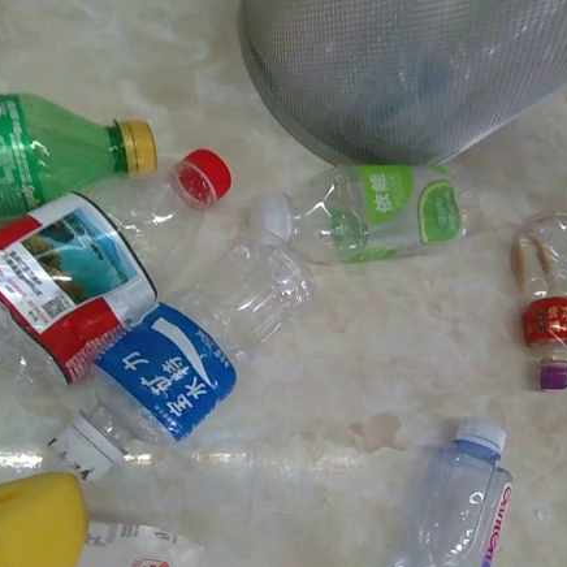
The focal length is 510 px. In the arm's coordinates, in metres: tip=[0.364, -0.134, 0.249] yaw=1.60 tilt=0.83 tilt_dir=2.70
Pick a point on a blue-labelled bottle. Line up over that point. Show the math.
Blue-labelled bottle: at (177, 366)
Going straight down, the gripper lands at: (160, 466)
Gap right in the image ≈ -0.005 m (as if seen from straight overhead; perspective puts the point's pixel right of the landing spot)
Gap up in the image ≈ 0.049 m
Image right, in the arm's axes = (cos(yaw), sin(yaw)) = (cos(1.60), sin(1.60)) = (-0.029, 1.000)
Image up, in the arm's axes = (-sin(yaw), cos(yaw)) = (-1.000, -0.029)
Move = gap right * image right + gap up * image up = -0.005 * (-0.029, 1.000) + 0.049 * (-1.000, -0.029) = (-0.049, -0.006) m
Goal = tip + move = (0.364, -0.134) + (-0.049, -0.006) = (0.315, -0.140) m
Length of the move = sqrt((-0.049)^2 + (-0.006)^2) = 0.049 m
Lined up already (within 0.02 m)? 0.049 >= 0.02, so no
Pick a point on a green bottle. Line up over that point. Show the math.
Green bottle: at (20, 155)
Going straight down, the gripper lands at: (160, 466)
Gap right in the image ≈ -0.088 m
Gap up in the image ≈ 0.148 m
Image right, in the arm's axes = (cos(yaw), sin(yaw)) = (cos(1.60), sin(1.60)) = (-0.029, 1.000)
Image up, in the arm's axes = (-sin(yaw), cos(yaw)) = (-1.000, -0.029)
Move = gap right * image right + gap up * image up = -0.088 * (-0.029, 1.000) + 0.148 * (-1.000, -0.029) = (-0.145, -0.092) m
Goal = tip + move = (0.364, -0.134) + (-0.145, -0.092) = (0.219, -0.226) m
Length of the move = sqrt((-0.145)^2 + (-0.092)^2) = 0.172 m
Lined up already (within 0.02 m)? 0.172 >= 0.02, so no
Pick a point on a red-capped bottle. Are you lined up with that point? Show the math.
Red-capped bottle: at (60, 267)
Going straight down, the gripper lands at: (160, 466)
Gap right in the image ≈ -0.062 m
Gap up in the image ≈ 0.092 m
Image right, in the arm's axes = (cos(yaw), sin(yaw)) = (cos(1.60), sin(1.60)) = (-0.029, 1.000)
Image up, in the arm's axes = (-sin(yaw), cos(yaw)) = (-1.000, -0.029)
Move = gap right * image right + gap up * image up = -0.062 * (-0.029, 1.000) + 0.092 * (-1.000, -0.029) = (-0.090, -0.065) m
Goal = tip + move = (0.364, -0.134) + (-0.090, -0.065) = (0.274, -0.199) m
Length of the move = sqrt((-0.090)^2 + (-0.065)^2) = 0.111 m
Lined up (within 0.02 m)? 0.111 >= 0.02, so no
